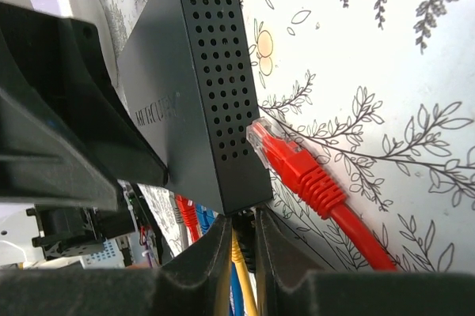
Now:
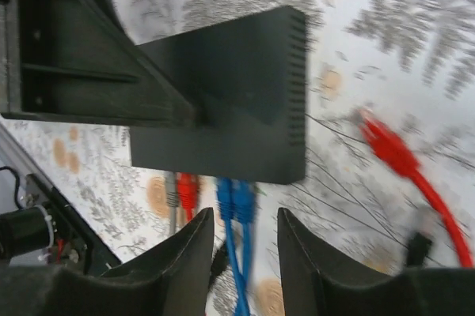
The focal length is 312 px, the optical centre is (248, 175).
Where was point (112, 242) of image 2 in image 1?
[166, 235]
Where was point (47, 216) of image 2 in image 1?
[129, 206]
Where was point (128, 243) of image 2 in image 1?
[173, 238]
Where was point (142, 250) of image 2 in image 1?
[180, 246]
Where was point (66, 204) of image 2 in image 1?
[141, 195]
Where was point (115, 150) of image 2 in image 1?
hidden
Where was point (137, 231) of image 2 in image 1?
[174, 227]
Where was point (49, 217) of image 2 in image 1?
[131, 207]
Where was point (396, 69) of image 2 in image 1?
[333, 5]
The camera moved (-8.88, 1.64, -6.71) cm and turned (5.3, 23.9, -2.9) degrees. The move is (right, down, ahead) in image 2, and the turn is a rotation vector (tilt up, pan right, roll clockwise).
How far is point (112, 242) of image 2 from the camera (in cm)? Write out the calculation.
Match in image 1: (166, 235)
Lens distortion: small
Corrected for the turn = (166, 235) rotated by (-5.3, -23.9, 2.9) degrees = (-11, 275)
Shift in x = -11 - 112 = -123 px
Pixels from centre = -11 - 248 = -259 px
Depth = (focal length · move right - pixels from centre · move ahead) / shift = (312 · (-8.88) - (-259) · (-6.71)) / (-123) = (-2770.56 - 1737.89) / (-123) = -4508.45 / (-123) = 36.7 cm
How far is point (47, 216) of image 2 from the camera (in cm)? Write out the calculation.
Match in image 1: (129, 206)
Lens distortion: small
Corrected for the turn = (129, 206) rotated by (-5.3, -23.9, 2.9) degrees = (-69, 239)
Shift in x = -69 - 47 = -116 px
Pixels from centre = -69 - 248 = -317 px
Depth = (focal length · move right - pixels from centre · move ahead) / shift = (312 · (-8.88) - (-317) · (-6.71)) / (-116) = (-2770.56 - 2127.07) / (-116) = -4897.63 / (-116) = 42.2 cm
